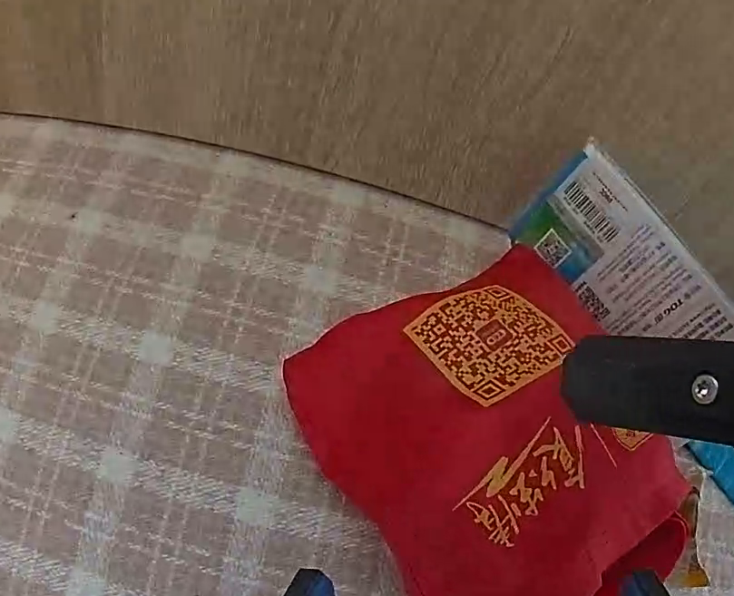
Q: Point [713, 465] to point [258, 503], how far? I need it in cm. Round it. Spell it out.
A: seventeen centimetres
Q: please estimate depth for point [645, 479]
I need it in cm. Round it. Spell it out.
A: fourteen centimetres
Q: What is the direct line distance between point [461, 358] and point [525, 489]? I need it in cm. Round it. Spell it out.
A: four centimetres
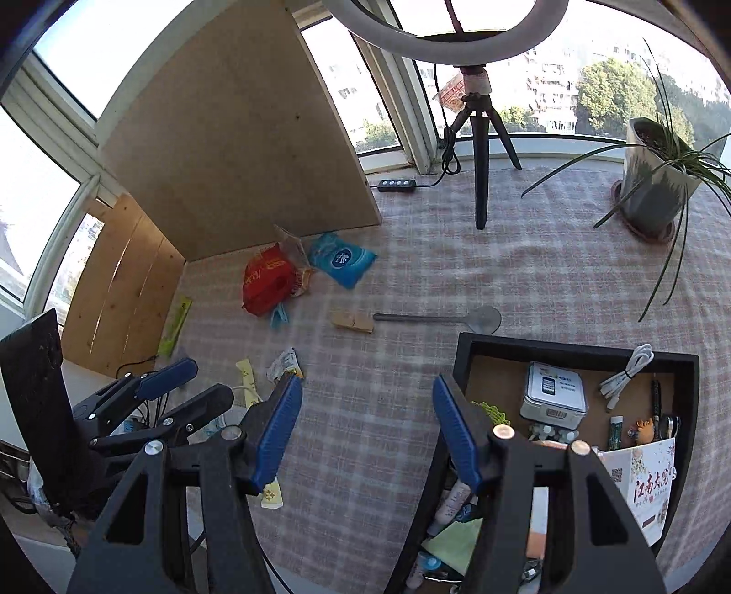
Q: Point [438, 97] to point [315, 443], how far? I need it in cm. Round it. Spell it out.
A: forty-five centimetres
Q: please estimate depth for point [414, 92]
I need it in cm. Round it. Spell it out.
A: thirty-two centimetres
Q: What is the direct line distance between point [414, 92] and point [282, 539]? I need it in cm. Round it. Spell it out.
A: sixty-six centimetres
